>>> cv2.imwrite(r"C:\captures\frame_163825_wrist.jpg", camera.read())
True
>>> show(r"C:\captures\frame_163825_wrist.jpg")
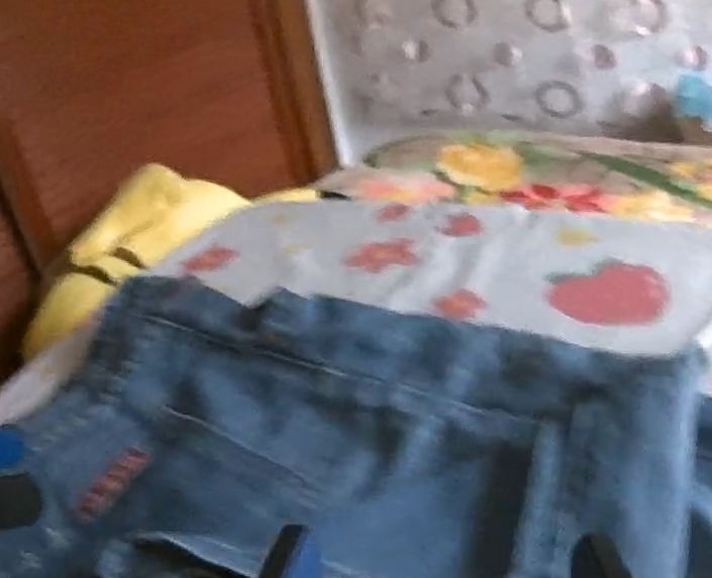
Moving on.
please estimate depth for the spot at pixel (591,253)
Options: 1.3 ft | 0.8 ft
1.3 ft
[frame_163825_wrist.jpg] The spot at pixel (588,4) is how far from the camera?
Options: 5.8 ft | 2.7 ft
5.8 ft
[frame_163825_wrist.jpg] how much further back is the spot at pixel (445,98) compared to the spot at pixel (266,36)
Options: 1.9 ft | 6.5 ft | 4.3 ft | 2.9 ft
2.9 ft
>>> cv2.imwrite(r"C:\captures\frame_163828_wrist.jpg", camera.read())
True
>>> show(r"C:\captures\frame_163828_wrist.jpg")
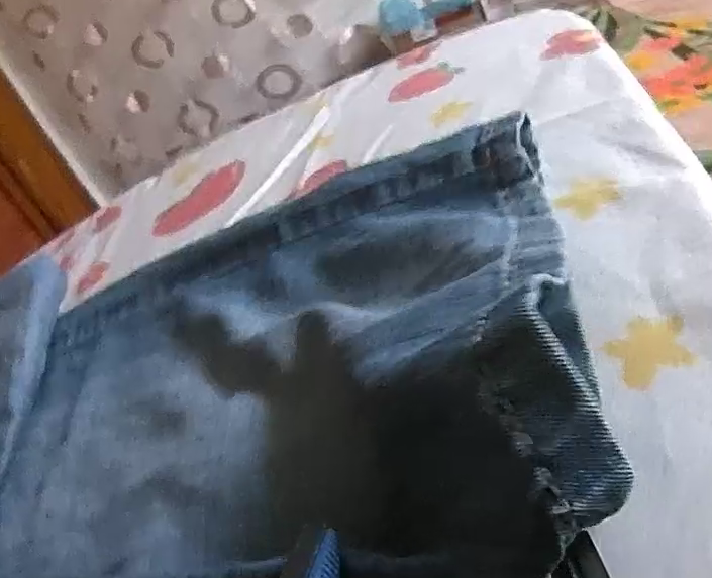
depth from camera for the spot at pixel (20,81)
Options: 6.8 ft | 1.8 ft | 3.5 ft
6.8 ft
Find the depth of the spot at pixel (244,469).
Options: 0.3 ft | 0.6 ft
0.6 ft
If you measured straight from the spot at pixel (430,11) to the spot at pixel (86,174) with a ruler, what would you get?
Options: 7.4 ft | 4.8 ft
4.8 ft
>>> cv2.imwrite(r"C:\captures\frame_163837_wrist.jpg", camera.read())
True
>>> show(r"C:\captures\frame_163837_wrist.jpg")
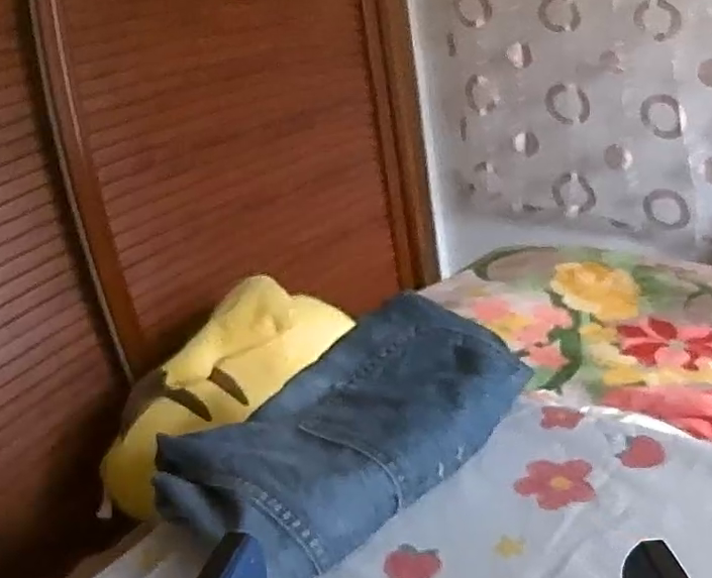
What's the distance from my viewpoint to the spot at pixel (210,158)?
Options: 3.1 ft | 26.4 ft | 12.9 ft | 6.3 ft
3.1 ft
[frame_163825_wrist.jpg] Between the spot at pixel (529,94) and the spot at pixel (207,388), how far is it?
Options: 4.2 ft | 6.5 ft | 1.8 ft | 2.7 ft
6.5 ft
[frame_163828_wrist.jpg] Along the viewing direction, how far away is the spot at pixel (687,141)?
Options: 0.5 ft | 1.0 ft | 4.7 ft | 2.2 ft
2.2 ft
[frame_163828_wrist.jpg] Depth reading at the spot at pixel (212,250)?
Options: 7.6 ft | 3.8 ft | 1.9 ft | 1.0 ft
1.0 ft
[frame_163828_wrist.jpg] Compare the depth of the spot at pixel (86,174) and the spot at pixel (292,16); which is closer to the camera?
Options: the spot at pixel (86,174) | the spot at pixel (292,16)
the spot at pixel (292,16)
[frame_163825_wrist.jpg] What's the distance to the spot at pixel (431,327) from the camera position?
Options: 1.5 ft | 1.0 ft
1.0 ft
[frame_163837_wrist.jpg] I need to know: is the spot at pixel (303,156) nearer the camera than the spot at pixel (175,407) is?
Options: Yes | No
No
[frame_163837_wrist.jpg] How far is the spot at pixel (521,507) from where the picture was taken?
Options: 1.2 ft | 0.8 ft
1.2 ft
